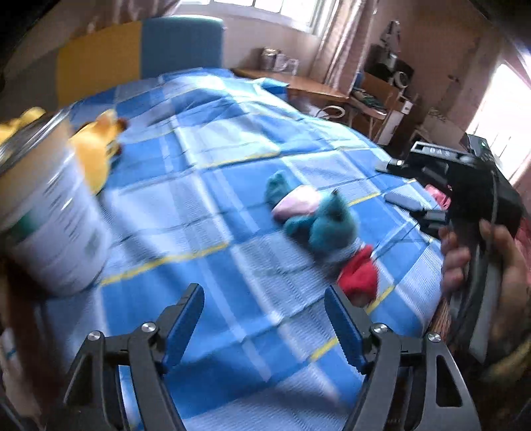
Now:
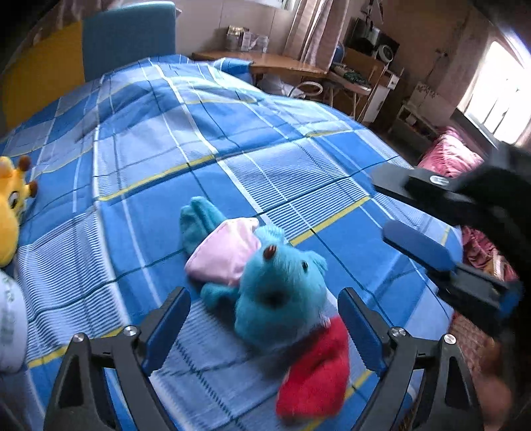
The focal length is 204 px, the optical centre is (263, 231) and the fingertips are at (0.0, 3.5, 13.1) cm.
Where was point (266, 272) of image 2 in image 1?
[335, 201]
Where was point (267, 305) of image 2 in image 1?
[334, 220]
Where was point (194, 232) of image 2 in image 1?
[280, 191]
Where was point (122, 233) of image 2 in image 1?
[219, 189]
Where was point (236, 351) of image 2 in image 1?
[308, 259]
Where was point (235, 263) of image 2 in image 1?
[311, 204]
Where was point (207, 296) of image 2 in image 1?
[291, 224]
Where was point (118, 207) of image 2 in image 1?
[211, 174]
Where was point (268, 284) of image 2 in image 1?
[335, 208]
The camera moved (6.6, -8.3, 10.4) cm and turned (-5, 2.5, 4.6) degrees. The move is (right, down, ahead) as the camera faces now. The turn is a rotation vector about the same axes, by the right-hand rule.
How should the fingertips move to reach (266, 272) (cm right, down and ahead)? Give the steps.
In image 1: (335, 201)
Lens distortion: small
With the camera's turn undone = (335, 201) rotated by (5, -2.5, -4.6) degrees = (323, 178)
Shift in y = 178 - 272 = -94 px
Pixels from centre = 178 - 231 = -53 px
Depth = (focal length * move down - pixels from centre * move ahead) / shift = (204 * (-8.3) - (-53) * 10.4) / (-94) = (-1693.2 - (-551.2)) / (-94) = -1142 / (-94) = 12.1 cm
Right of the camera = (x - centre x) * depth / focal length = (266 - 263) * 12.1 / 204 = 0.2 cm
Down from the camera = (y - centre y) * depth / focal length = (272 - 231) * 12.1 / 204 = 2.4 cm
Offset = (right, down, depth) - fingertips = (0.2, 2.4, 12.1) - (0.0, 3.5, 13.1) = (0.2, -1.1, -1.0) cm
Between the fingers? maybe
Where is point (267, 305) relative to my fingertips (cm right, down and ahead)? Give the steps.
In image 1: (334, 220)
Lens distortion: small
With the camera's turn undone = (334, 220) rotated by (5, -2.5, -4.6) degrees = (323, 197)
Shift in y = 197 - 305 = -108 px
Pixels from centre = 197 - 231 = -34 px
Depth = (focal length * move down - pixels from centre * move ahead) / shift = (204 * (-8.3) - (-34) * 10.4) / (-108) = (-1693.2 - (-353.6)) / (-108) = -1339.6 / (-108) = 12.4 cm
Right of the camera: about 0.3 cm
Down from the camera: about 4.8 cm
Offset = (right, down, depth) - fingertips = (0.3, 4.8, 12.4) - (0.0, 3.5, 13.1) = (0.3, 1.3, -0.7) cm
Between the fingers? maybe
